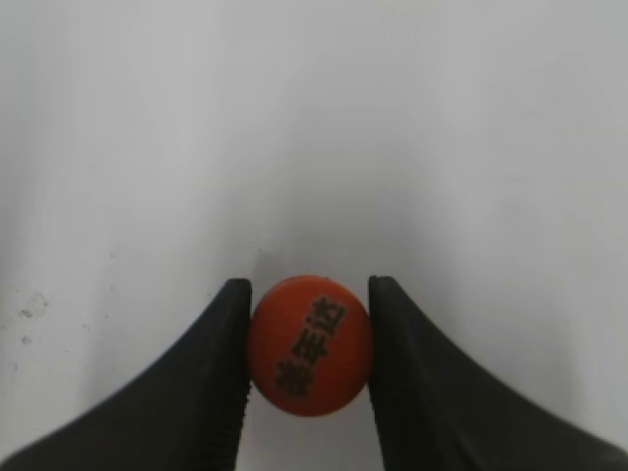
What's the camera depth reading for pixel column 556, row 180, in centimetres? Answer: Roughly 16.3 cm
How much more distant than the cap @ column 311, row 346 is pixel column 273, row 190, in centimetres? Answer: Roughly 6.2 cm
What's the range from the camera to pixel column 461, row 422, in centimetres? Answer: Roughly 6.5 cm
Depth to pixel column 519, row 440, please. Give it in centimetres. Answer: Roughly 6.0 cm
